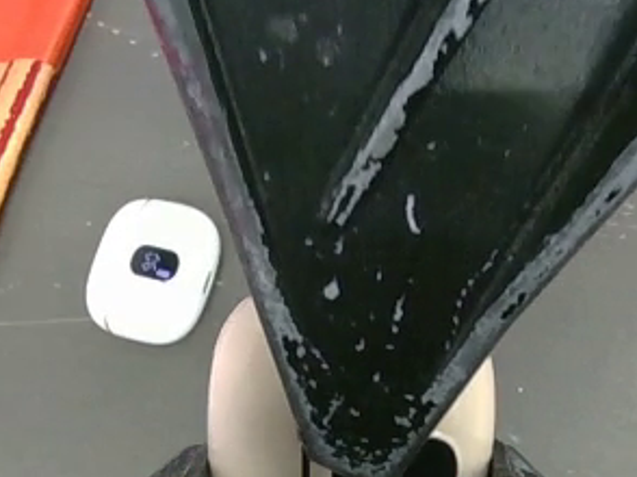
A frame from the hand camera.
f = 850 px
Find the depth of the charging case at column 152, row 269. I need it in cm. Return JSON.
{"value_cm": 30.5}
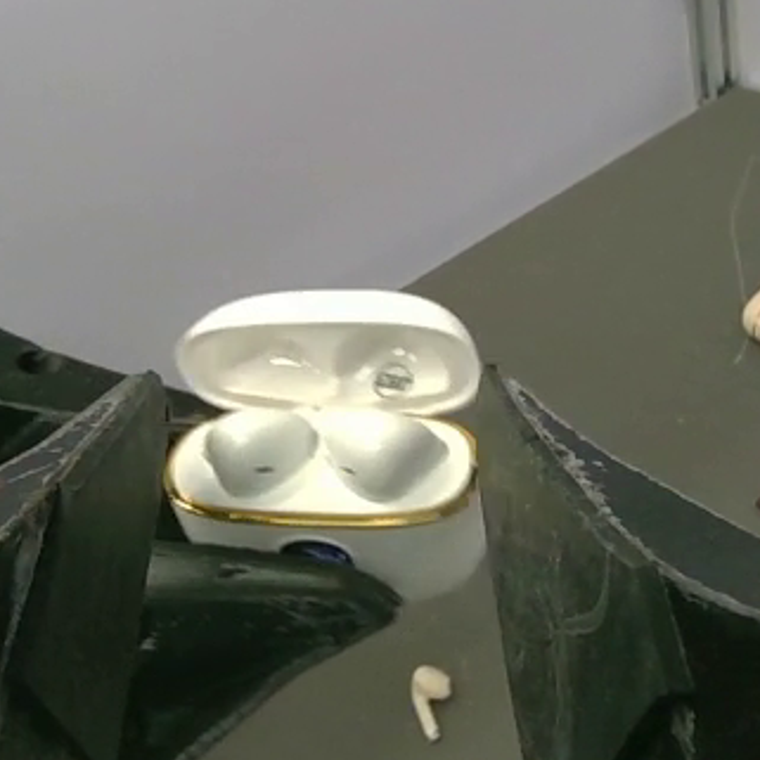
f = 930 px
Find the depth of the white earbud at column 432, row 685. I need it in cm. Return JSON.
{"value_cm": 42.7}
